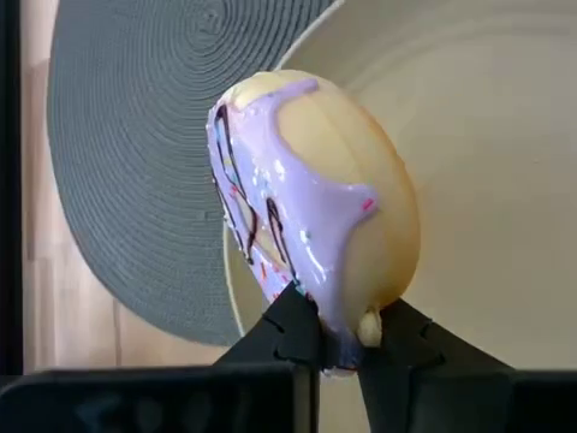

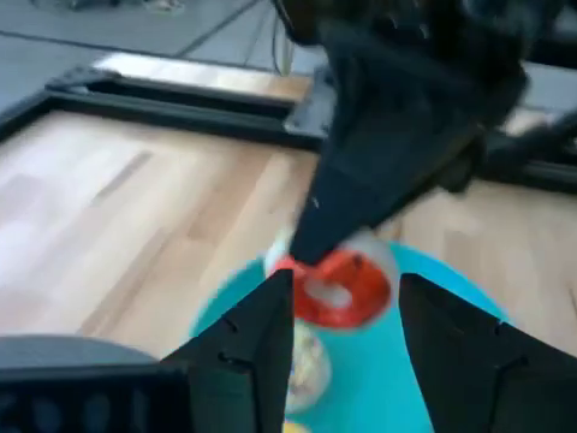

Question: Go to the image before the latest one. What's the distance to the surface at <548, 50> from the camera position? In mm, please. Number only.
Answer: 136

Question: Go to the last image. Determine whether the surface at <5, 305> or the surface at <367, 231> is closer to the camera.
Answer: surface at <367, 231>

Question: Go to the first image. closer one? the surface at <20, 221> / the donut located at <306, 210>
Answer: donut located at <306, 210>

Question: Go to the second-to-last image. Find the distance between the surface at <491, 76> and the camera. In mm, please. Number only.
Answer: 146

